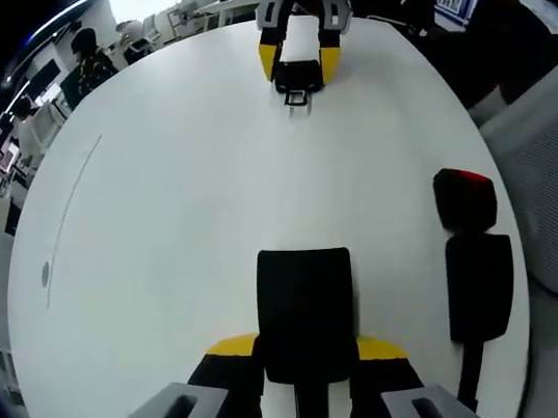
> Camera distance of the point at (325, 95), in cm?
Approx. 21.5 centimetres.
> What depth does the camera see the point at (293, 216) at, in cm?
Approx. 15.6 centimetres.
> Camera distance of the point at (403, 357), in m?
Approx. 0.062 metres.
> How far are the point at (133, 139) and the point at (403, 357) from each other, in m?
Approx. 0.350 metres.
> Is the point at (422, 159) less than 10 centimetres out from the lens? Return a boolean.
False
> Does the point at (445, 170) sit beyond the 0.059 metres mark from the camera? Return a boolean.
True
